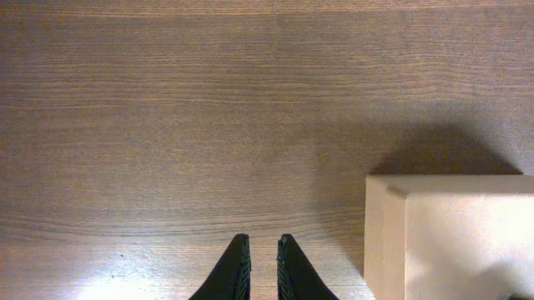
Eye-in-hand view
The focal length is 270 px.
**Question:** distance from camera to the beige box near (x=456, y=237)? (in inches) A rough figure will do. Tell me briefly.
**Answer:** Looking through the camera, the beige box near (x=456, y=237) is about 9 in away.

